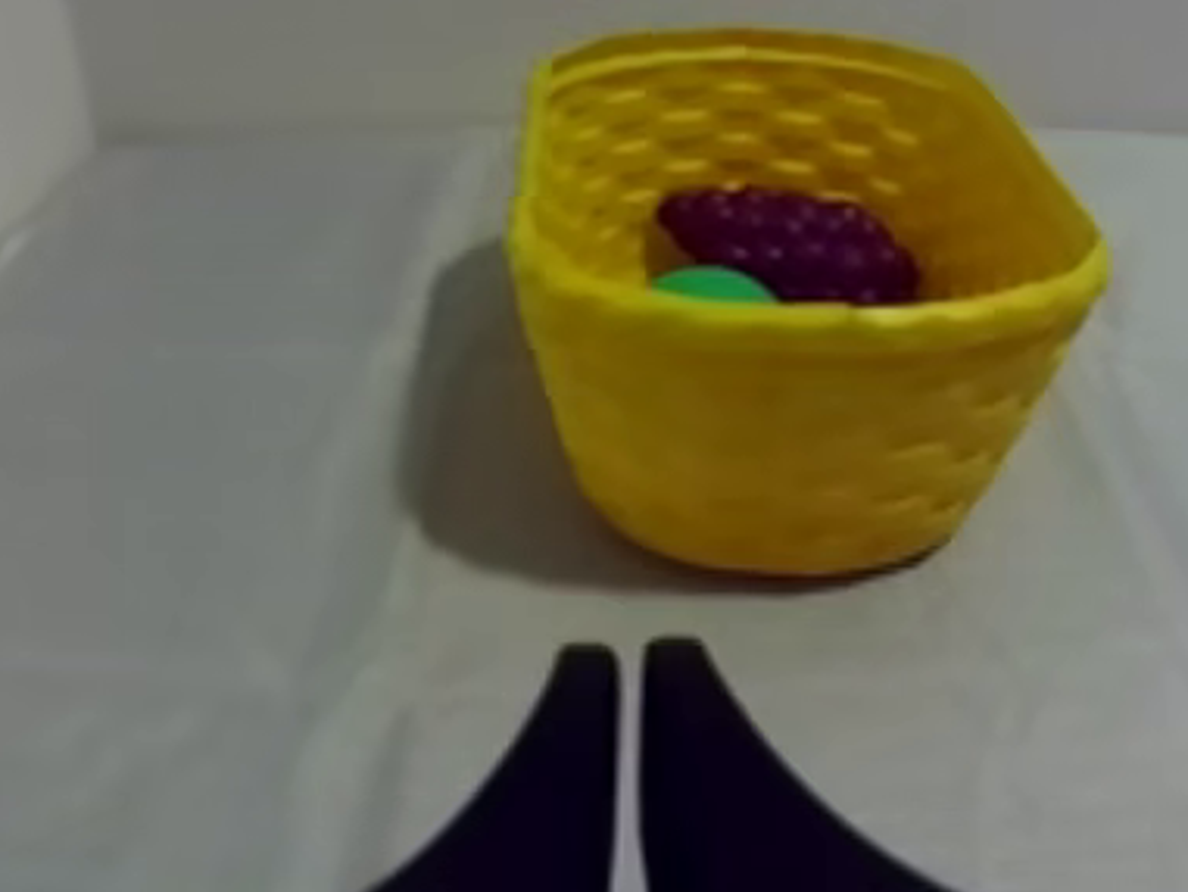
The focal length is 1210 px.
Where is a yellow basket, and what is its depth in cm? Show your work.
Position in the image: (787, 435)
Edges: (522, 304), (1089, 304)
Span in pixels = 1089 - 522 = 567 px
Actual span: about 16.8 cm
Distance = focal length * actual span / span in pixels = 1210 * 16.8 / 567 = 35.9 cm
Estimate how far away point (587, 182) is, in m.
0.507
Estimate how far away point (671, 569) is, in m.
0.393
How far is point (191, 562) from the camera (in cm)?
40.9
